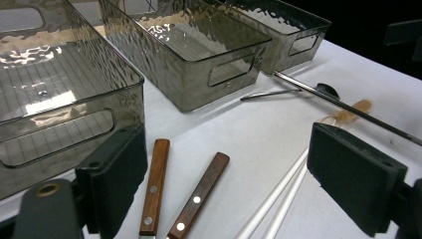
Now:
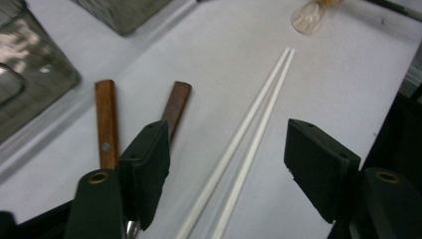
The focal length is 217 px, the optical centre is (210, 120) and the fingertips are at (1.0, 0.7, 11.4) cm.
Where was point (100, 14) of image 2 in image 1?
[171, 95]
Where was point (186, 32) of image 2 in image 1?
[230, 119]
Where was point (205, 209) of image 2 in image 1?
out of view
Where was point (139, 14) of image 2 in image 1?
[198, 100]
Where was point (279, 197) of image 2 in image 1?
out of view
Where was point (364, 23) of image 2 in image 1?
[375, 140]
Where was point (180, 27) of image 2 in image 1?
[226, 115]
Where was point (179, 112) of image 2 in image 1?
[217, 176]
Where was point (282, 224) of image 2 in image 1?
out of view
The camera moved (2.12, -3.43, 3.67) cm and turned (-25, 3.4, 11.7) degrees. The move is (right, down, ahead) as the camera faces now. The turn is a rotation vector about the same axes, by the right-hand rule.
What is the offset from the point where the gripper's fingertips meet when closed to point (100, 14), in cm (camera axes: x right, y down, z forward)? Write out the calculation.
Match in image 1: (171, 95)
Lens distortion: small
Corrected for the turn = (171, 95) rotated by (25, -3.4, -11.7) degrees = (134, -2)
Shift in x = 134 − 100 = 34 px
Pixels from centre = 134 − 210 = -76 px
Depth = (focal length × move right − pixels from centre × move ahead) / shift = (217 × 2.12 − (-76) × 3.67) / 34 = (460.04 − (-278.92)) / 34 = 738.96 / 34 = 21.7 cm
Right of the camera ≈ -11.2 cm
Down from the camera ≈ -10.7 cm
From the fingertips = (right, down, depth) − fingertips = (-11.2, -10.7, 21.7) − (1.0, 0.7, 11.4) = (-12.2, -11.4, 10.3) cm
Would closing now pinch that exact spot? no
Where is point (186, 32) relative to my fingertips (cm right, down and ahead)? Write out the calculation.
Match in image 1: (230, 119)
Lens distortion: small
Corrected for the turn = (230, 119) rotated by (25, -3.4, -11.7) degrees = (207, 15)
Shift in x = 207 − 186 = 21 px
Pixels from centre = 207 − 210 = -3 px
Depth = (focal length × move right − pixels from centre × move ahead) / shift = (217 × 2.12 − (-3) × 3.67) / 21 = (460.04 − (-11.01)) / 21 = 471.05 / 21 = 22.4 cm
Right of the camera = (x − centre x) × depth / focal length = (186 − 210) × 22.4 / 217 = -2.5 cm
Down from the camera = (y − centre y) × depth / focal length = (32 − 120) × 22.4 / 217 = -9.1 cm
From the fingertips = (right, down, depth) − fingertips = (-2.5, -9.1, 22.4) − (1.0, 0.7, 11.4) = (-3.5, -9.8, 11.0) cm
Would closing now pinch that exact spot? no
